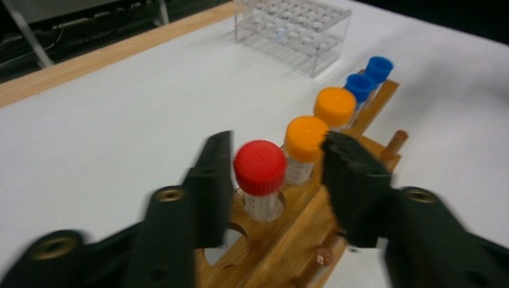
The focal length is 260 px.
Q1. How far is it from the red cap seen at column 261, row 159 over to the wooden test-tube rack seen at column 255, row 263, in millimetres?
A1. 59 millimetres

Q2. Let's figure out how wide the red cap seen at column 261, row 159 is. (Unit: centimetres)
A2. 1.7 centimetres

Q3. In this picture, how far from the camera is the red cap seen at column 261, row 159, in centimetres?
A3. 8.7 centimetres

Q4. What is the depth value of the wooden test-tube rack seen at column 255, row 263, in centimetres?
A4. 11.9 centimetres

